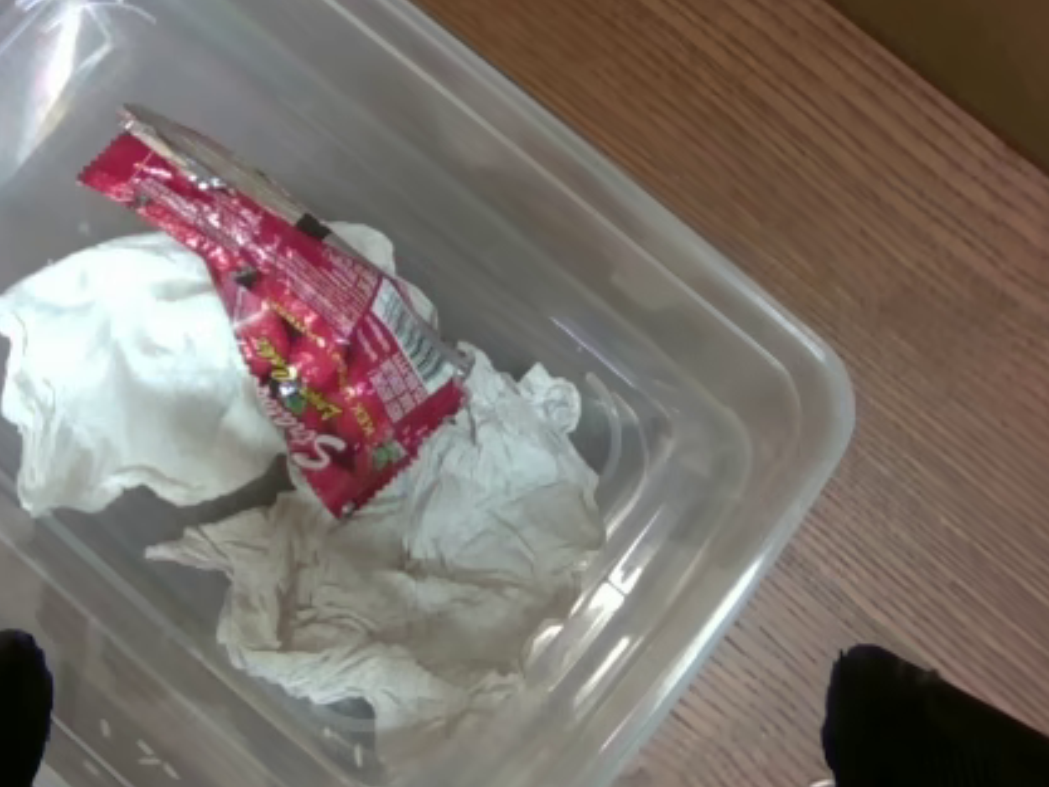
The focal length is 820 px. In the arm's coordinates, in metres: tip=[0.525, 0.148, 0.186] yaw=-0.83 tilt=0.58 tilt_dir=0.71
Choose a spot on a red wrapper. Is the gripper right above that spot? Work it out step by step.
Red wrapper: pixel (355, 370)
Where the gripper would land: (428, 560)
Offset right in the image ≈ -0.022 m
Offset up in the image ≈ 0.058 m
Image right, in the arm's axes = (cos(yaw), sin(yaw)) = (cos(-0.83), sin(-0.83)) = (0.675, -0.738)
Image up, in the arm's axes = (-sin(yaw), cos(yaw)) = (0.738, 0.675)
Move = offset right × image right + offset up × image up = -0.022 × (0.675, -0.738) + 0.058 × (0.738, 0.675) = (0.028, 0.055) m
New position = tip + move = (0.525, 0.148) + (0.028, 0.055) = (0.553, 0.203) m
Distance to move = √(0.028² + 0.055²) = 0.062 m
Lined up (within 0.02 m)? 0.062 ≥ 0.02, so no
